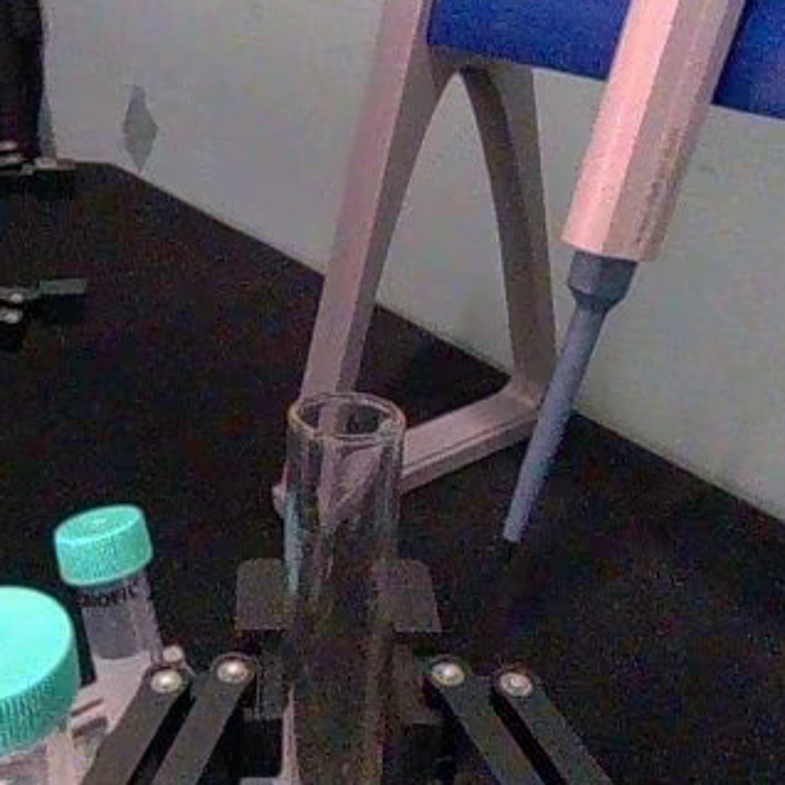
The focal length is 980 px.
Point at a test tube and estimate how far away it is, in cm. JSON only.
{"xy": [339, 418], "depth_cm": 14.5}
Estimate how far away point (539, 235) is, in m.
0.445
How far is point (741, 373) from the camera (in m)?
0.429
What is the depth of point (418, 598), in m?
0.148
